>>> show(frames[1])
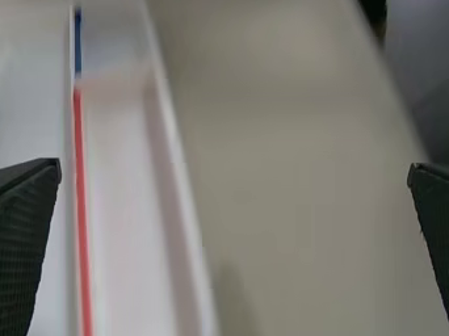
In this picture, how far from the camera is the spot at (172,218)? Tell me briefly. Somewhere near 182 mm.
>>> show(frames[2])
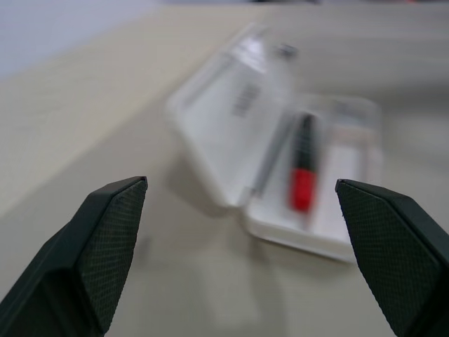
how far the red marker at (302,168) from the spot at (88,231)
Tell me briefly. The distance is about 182 mm.
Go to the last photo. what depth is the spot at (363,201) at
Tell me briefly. 85 mm, roughly.
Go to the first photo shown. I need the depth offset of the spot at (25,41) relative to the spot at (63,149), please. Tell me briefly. It's 48 mm farther away.
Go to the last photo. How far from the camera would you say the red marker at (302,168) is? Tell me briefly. 219 mm or so.
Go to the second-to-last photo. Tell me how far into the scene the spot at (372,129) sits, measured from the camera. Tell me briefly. I'd estimate 209 mm.
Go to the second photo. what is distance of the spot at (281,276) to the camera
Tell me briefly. Somewhere near 165 mm.
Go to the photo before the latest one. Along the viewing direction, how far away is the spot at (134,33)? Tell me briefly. About 250 mm from the camera.
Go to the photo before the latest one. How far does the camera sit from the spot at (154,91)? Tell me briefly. About 225 mm from the camera.
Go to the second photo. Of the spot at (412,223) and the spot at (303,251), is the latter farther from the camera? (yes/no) yes
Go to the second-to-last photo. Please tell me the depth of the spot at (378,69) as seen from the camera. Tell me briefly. 231 mm.
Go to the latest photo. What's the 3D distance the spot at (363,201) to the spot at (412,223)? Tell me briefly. approx 20 mm
